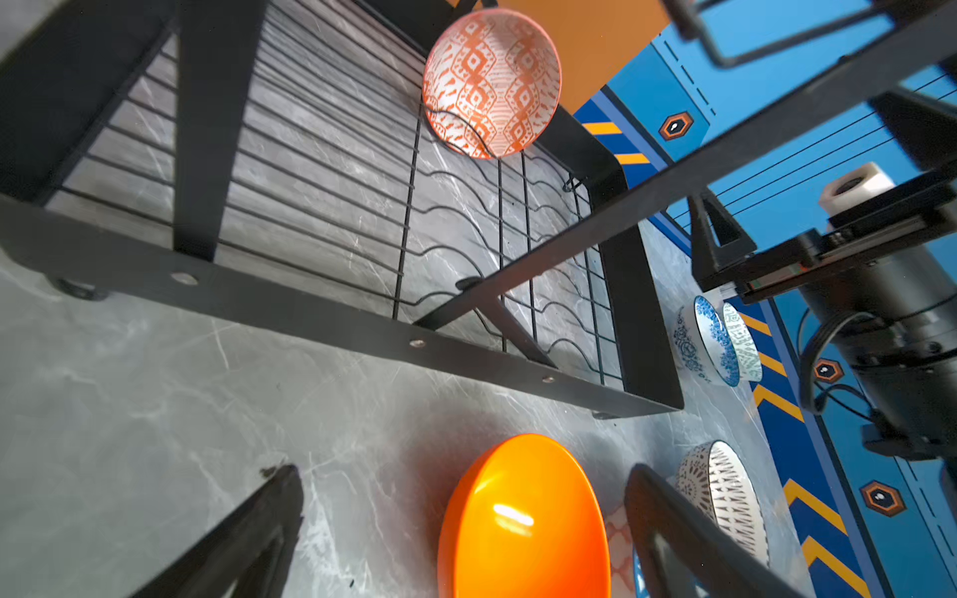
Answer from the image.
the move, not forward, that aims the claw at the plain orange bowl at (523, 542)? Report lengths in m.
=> Right by 0.038 m; down by 0.140 m
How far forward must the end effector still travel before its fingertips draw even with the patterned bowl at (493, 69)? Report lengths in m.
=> 0.277 m
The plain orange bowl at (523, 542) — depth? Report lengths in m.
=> 0.212 m
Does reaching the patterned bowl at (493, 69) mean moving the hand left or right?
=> Right
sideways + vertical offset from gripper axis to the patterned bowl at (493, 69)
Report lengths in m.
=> Right by 0.028 m; up by 0.120 m
